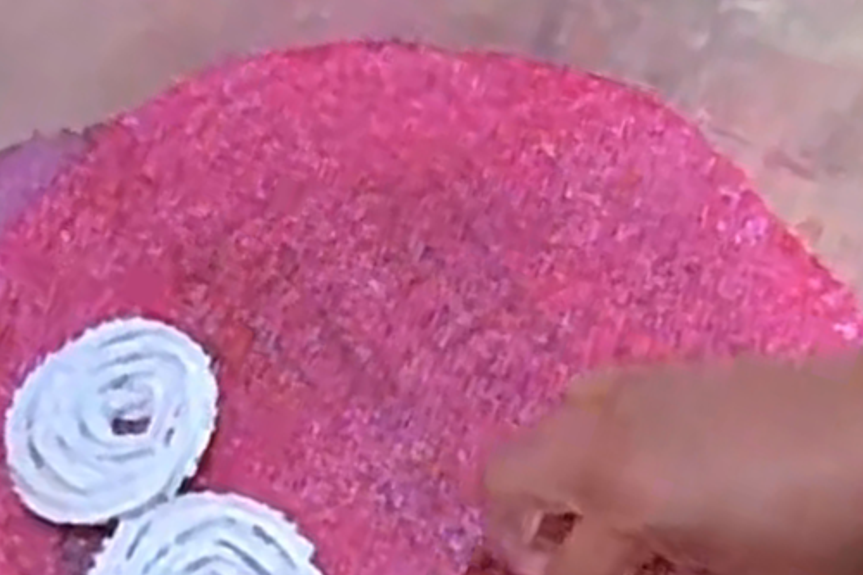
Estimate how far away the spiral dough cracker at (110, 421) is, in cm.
49.6
